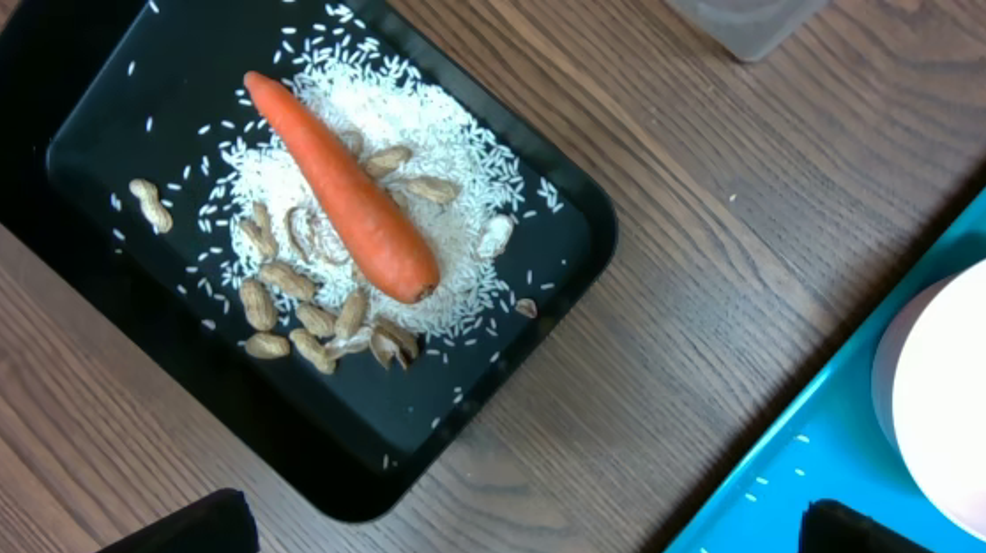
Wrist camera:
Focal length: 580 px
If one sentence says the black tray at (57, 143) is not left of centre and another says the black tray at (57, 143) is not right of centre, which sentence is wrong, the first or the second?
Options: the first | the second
the first
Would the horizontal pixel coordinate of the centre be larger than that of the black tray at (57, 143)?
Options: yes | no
yes
